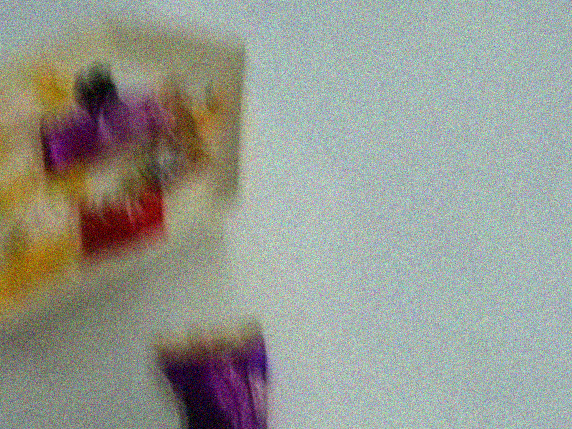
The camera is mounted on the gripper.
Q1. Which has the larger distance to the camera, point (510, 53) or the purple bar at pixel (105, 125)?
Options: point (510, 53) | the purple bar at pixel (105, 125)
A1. point (510, 53)

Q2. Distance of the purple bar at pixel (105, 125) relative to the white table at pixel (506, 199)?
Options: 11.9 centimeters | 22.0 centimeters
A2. 22.0 centimeters

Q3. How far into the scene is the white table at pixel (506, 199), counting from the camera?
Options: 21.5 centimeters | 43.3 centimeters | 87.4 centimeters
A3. 21.5 centimeters

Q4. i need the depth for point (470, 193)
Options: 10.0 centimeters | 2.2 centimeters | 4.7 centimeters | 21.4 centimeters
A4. 21.4 centimeters

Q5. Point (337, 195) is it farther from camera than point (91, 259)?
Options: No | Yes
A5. Yes

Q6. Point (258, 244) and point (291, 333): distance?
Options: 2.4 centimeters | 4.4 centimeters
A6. 4.4 centimeters

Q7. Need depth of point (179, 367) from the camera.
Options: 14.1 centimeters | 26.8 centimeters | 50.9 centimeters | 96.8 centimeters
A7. 14.1 centimeters

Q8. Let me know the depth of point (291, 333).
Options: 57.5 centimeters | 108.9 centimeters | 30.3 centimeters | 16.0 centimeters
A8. 16.0 centimeters

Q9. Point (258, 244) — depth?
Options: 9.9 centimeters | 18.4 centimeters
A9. 18.4 centimeters

